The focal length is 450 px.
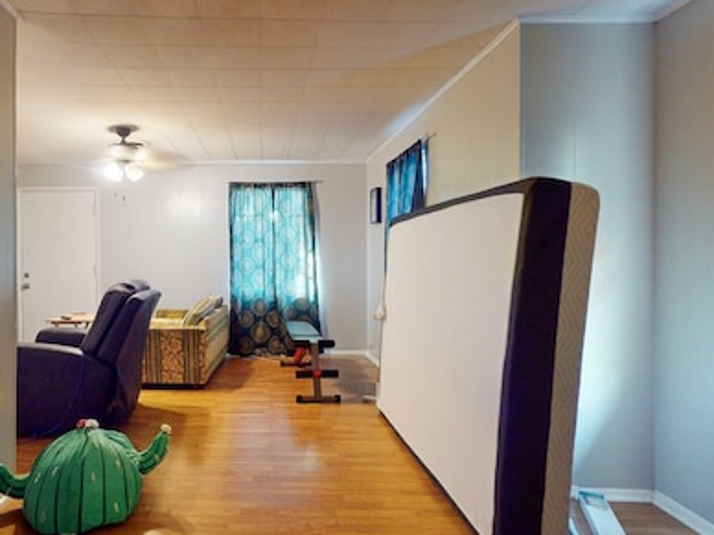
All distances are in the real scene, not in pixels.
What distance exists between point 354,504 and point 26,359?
2.17 meters

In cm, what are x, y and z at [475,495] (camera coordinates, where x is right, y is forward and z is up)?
(45, 203, -93)

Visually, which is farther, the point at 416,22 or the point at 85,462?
the point at 416,22

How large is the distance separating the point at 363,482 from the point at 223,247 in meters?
3.60

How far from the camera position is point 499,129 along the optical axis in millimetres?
2576

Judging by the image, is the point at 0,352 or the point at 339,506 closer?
the point at 0,352

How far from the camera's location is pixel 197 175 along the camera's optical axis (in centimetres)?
522

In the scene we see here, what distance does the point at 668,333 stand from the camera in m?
2.46

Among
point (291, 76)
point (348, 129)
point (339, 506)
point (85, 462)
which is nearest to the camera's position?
point (85, 462)

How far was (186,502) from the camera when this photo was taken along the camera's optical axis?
2.05 meters

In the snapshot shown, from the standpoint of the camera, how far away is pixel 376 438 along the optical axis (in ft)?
9.89

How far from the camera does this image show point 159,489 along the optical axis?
213cm

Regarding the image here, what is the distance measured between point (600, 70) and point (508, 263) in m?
1.28

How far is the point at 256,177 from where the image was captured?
5.33 meters

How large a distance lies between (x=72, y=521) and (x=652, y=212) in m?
2.96

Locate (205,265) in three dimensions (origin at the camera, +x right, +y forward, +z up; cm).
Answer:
(-189, 528, 2)

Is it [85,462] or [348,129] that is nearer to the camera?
[85,462]

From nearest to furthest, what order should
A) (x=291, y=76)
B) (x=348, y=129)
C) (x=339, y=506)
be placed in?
1. (x=339, y=506)
2. (x=291, y=76)
3. (x=348, y=129)

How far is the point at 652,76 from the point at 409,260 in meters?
1.46

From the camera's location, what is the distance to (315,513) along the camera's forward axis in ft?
6.82

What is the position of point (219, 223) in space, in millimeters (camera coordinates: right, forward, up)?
(-1706, 5283, 542)

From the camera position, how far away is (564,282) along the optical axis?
1827 mm

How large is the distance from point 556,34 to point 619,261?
1.15 metres
